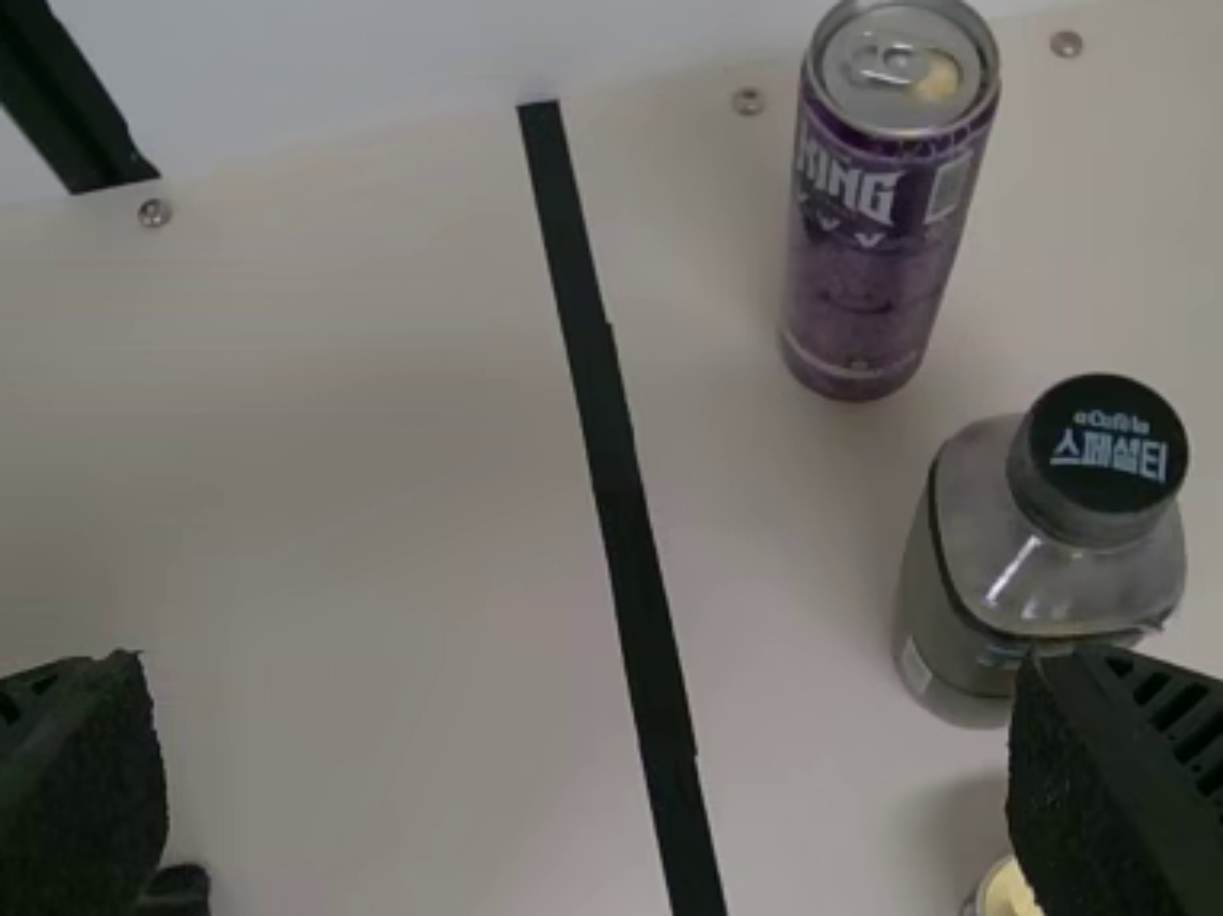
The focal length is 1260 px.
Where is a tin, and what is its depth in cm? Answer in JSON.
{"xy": [904, 62], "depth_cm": 35.3}
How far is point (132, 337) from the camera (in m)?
0.510
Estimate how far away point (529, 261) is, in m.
0.514
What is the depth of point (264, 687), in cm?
45.9
